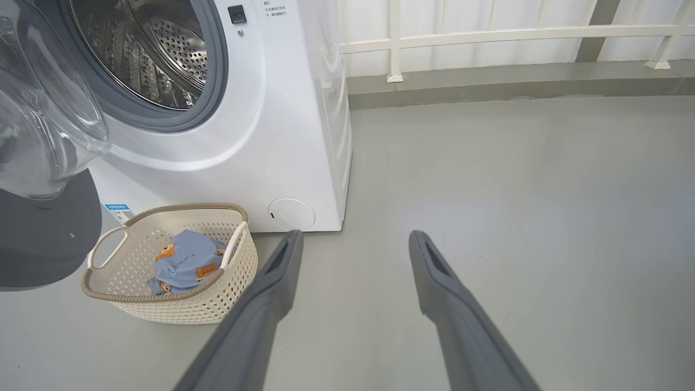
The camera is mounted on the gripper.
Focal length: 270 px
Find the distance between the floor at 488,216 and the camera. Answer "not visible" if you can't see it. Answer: The camera is 0.637 metres from the floor at 488,216.
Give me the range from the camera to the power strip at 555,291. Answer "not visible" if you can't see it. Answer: not visible
